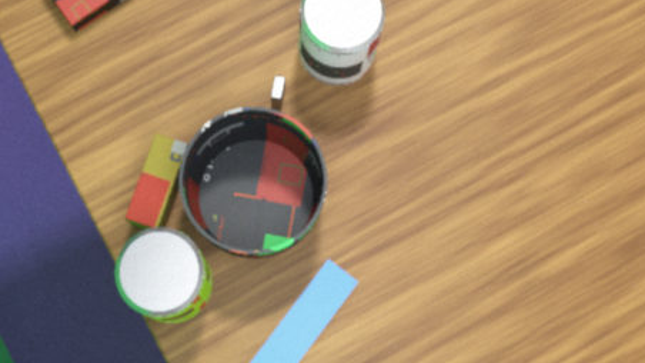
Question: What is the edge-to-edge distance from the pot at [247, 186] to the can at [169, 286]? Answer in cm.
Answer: 1 centimetre

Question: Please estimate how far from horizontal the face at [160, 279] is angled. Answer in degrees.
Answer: 0°

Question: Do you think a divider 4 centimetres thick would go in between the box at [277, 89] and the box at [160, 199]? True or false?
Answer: true

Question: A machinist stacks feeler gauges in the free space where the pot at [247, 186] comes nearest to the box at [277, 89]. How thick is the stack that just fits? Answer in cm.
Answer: 2 centimetres

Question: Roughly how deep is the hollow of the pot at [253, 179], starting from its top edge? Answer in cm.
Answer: 10 centimetres

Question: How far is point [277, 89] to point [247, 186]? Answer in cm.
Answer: 9 centimetres

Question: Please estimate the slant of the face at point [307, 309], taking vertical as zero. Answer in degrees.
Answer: 90°

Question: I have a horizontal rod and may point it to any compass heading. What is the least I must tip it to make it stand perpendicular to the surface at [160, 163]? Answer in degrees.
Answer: 90°

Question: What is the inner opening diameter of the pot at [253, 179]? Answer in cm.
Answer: 11 centimetres

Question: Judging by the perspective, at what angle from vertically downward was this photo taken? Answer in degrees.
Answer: 8°

